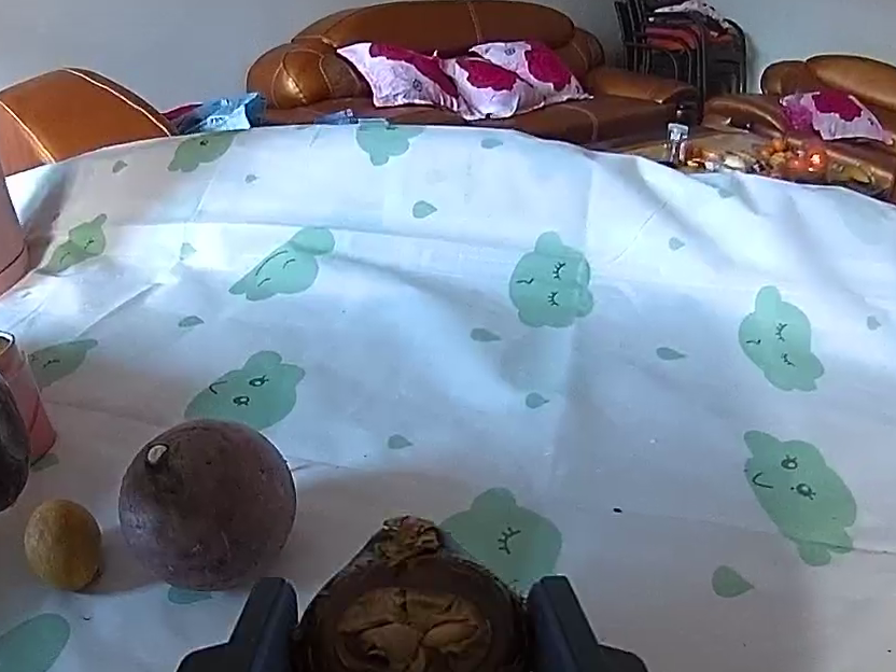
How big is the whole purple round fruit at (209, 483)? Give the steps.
Real span ≈ 4.6 cm
Edges: (195, 590), (218, 421)
Apparent span = sqrt((218 - 195)^2 + (590 - 421)^2) = 171 px
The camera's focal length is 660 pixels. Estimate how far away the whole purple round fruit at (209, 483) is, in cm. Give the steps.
Depth = focal length * real span / apparent span = 660 * 4.6 / 171 = 17.8 cm
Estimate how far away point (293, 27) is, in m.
2.471
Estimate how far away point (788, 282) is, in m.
0.293
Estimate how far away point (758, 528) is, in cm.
19.5
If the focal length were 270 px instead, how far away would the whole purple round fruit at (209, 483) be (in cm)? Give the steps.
Depth = focal length * real span / apparent span = 270 * 4.6 / 171 = 7.3 cm
